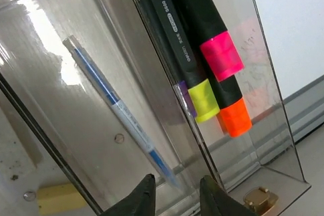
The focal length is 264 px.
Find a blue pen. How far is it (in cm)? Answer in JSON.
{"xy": [120, 116], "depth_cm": 21.1}
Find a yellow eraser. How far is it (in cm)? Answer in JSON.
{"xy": [61, 197], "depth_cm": 18.3}
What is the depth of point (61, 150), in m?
0.20
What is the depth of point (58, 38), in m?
0.18
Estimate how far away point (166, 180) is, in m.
0.24
